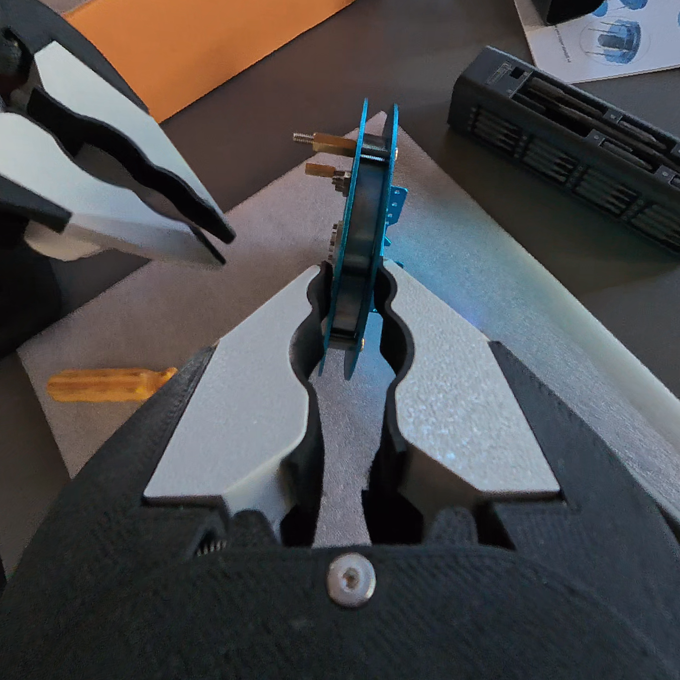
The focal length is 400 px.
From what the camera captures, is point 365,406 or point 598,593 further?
point 365,406

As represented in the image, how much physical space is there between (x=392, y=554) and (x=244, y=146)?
0.285m

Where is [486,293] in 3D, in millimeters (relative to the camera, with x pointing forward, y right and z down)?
(227, 86, -28)

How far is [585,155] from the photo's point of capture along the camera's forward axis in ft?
0.672

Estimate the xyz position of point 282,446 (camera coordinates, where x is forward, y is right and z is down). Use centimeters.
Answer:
(7.4, -1.0, 1.8)

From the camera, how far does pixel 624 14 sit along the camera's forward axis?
260 millimetres

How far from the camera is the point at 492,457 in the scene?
7.0 centimetres

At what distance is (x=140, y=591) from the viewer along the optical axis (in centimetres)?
5.4

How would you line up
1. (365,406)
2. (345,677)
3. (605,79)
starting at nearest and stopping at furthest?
(345,677)
(365,406)
(605,79)

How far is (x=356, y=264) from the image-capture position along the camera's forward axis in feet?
0.416

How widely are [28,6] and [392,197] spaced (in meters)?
0.161

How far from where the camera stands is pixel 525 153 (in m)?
0.230

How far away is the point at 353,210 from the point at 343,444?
13.4 cm

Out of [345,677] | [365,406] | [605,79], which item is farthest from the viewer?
[605,79]

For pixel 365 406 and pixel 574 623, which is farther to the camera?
pixel 365 406

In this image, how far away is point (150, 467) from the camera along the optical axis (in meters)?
0.072

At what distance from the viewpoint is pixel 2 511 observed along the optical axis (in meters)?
0.236

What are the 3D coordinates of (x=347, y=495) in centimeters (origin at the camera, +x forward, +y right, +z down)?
(21.2, 0.5, 7.7)

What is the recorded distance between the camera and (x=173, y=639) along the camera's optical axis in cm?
5.0

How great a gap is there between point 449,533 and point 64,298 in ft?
0.928

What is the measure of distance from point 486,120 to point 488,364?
209 mm

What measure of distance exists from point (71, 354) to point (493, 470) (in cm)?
26.0

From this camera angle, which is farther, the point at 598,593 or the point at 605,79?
the point at 605,79
